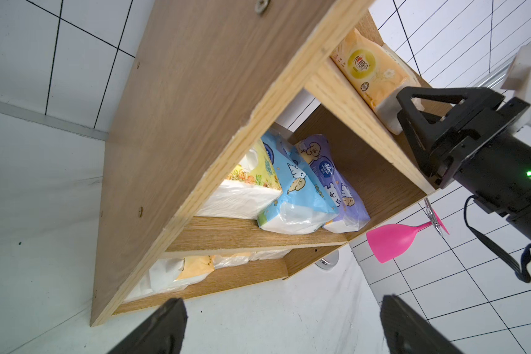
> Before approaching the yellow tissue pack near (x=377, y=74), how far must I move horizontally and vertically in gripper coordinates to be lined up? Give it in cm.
Right 12.1 cm / up 8.8 cm.
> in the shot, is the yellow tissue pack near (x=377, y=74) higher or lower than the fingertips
Higher.
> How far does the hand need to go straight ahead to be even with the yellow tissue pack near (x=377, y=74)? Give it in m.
0.220 m.
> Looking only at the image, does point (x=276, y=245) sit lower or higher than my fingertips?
Higher.
